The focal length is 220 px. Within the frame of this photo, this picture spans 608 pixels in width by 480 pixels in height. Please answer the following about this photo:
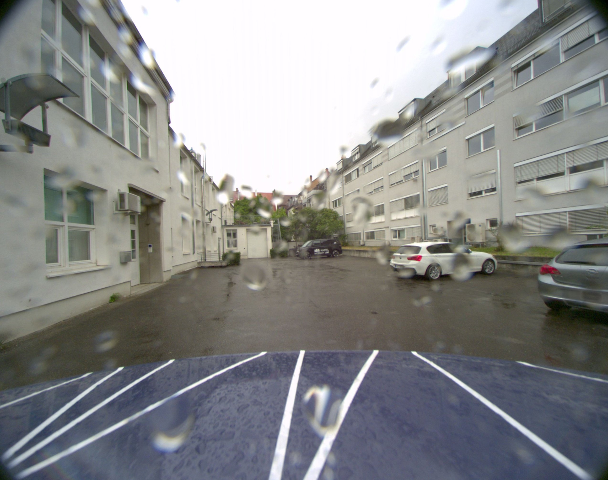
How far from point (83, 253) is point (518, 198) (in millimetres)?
20834

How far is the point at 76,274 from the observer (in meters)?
5.30

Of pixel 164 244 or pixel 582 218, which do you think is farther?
pixel 582 218

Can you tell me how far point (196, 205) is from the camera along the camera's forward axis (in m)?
16.1

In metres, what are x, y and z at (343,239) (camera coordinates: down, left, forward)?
(-0.14, -5.82, 31.75)

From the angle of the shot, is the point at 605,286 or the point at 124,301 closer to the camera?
the point at 605,286

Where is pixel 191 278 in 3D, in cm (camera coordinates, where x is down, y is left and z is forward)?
(197, 570, 1099)

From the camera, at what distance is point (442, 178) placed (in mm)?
18257

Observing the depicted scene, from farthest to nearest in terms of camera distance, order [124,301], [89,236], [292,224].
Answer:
[292,224] → [124,301] → [89,236]

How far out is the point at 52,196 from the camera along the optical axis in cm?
505

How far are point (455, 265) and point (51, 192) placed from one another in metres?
12.2

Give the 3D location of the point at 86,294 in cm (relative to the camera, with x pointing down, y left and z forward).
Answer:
(129, 518, 516)

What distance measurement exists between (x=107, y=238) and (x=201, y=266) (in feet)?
28.8

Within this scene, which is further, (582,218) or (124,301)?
(582,218)

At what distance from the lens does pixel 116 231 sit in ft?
20.7

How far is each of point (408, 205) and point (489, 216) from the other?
8040mm

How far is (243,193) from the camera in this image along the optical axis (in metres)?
72.3

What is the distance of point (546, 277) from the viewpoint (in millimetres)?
4304

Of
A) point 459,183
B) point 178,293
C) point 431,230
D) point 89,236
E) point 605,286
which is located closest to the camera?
point 605,286

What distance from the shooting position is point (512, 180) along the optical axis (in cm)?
1359

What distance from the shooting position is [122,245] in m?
6.57

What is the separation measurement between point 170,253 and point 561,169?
20.3 m

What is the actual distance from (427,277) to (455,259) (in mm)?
1366
